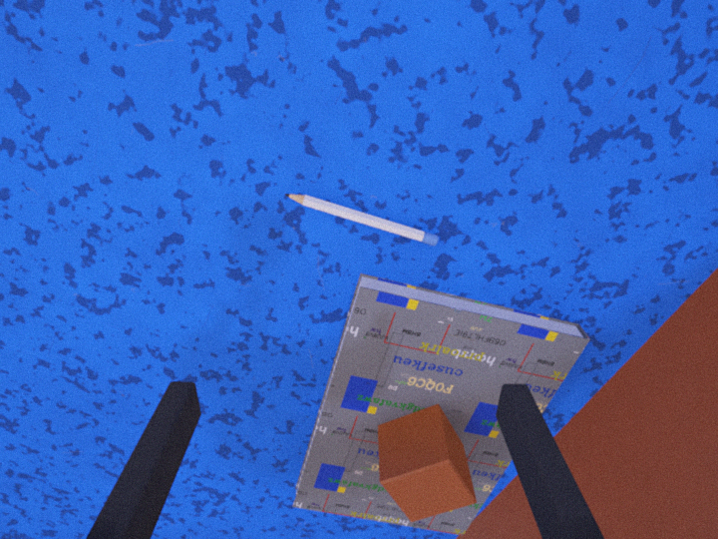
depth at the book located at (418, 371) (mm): 328
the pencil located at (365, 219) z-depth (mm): 282
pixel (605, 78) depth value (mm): 247
